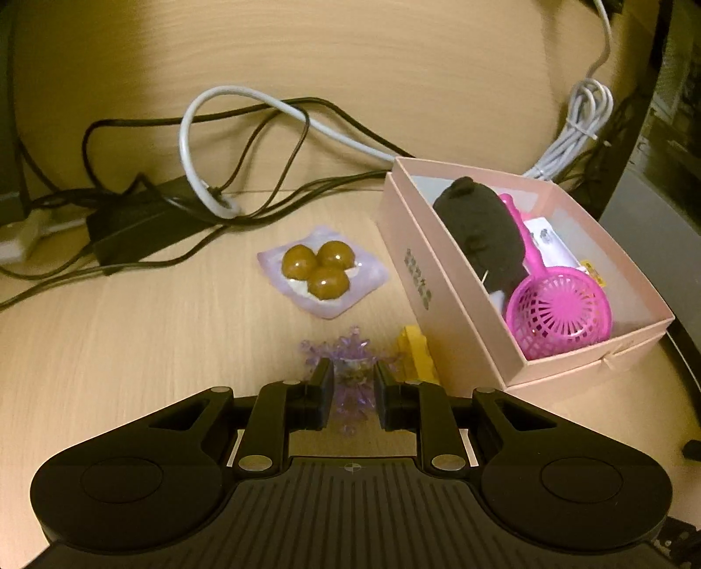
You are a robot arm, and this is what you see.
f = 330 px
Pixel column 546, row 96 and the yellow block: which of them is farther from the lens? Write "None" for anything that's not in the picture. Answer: pixel column 546, row 96
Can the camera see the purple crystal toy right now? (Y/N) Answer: Y
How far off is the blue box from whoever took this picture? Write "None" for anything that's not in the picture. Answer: None
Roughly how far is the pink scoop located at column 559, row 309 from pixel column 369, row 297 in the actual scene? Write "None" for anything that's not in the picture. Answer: about 131 millimetres
